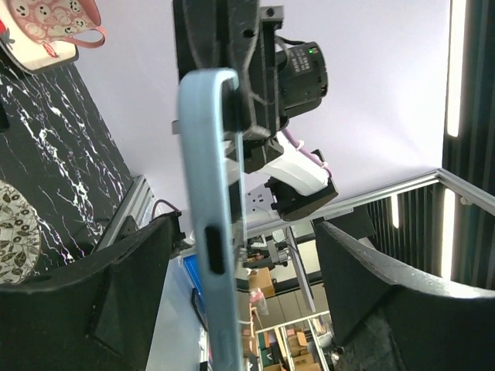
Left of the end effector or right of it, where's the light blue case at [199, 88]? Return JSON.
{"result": "left"}
